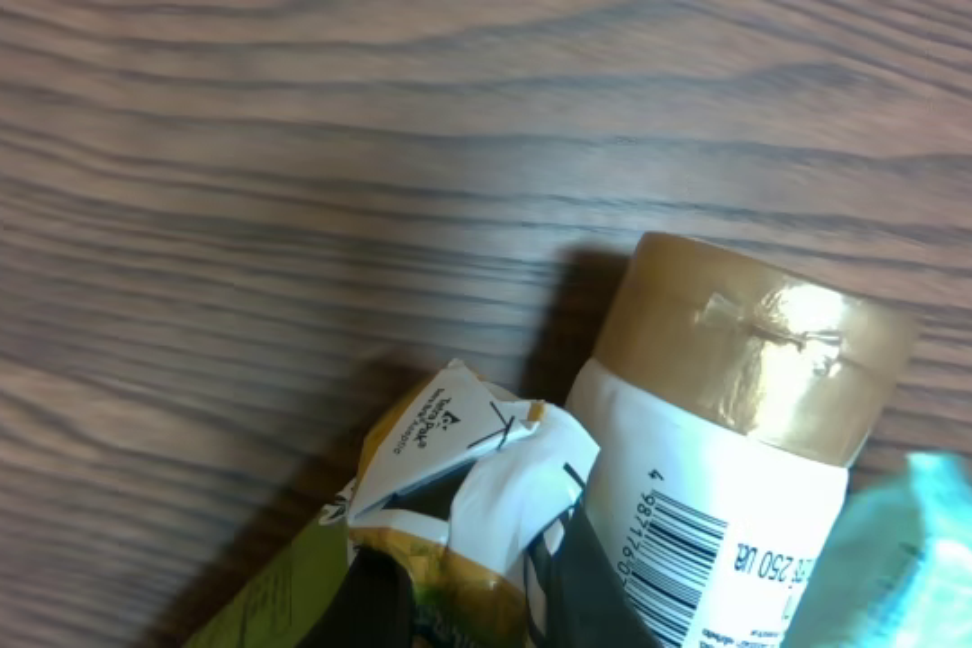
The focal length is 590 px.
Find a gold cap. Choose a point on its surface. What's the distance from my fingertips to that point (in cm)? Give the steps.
Where the fingertips would meet: pixel (461, 533), depth ≈ 9.5 cm
Gold cap: pixel (774, 353), depth ≈ 8.5 cm
Forward = object depth − fingertip depth = 8.5 − 9.5 = -1.0 cm
Right of the fingertips ≈ 4.6 cm
Down from the fingertips ≈ -3.0 cm
Total distance = √(forward² + right² + down²) = √((-1.0)² + 4.6² + (-3.0)²) = 5.6 cm
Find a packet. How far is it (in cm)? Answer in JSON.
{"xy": [926, 582], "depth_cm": 11.4}
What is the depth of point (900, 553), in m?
0.116
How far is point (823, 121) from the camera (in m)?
0.140
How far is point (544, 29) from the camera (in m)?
0.135
